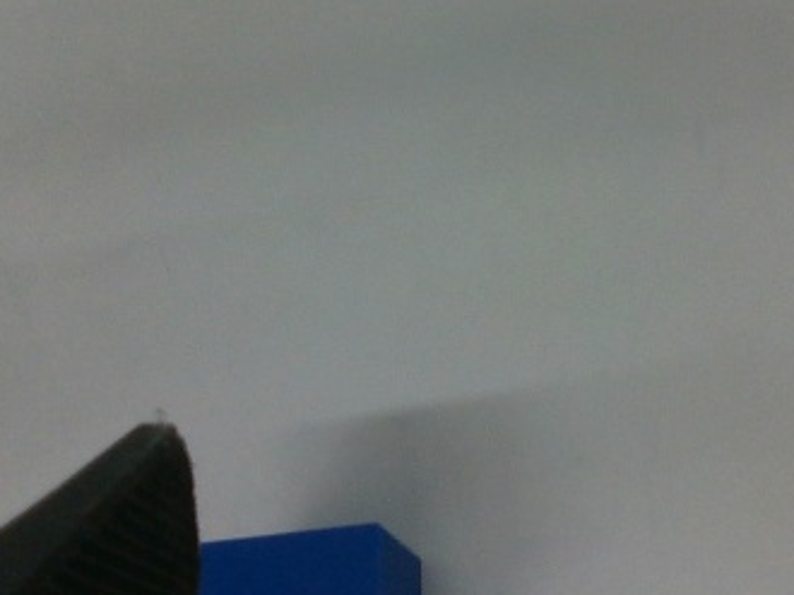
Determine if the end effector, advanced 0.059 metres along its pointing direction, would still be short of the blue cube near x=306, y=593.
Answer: Yes
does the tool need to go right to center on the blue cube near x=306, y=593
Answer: No
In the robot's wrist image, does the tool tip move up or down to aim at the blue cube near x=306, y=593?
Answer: Down
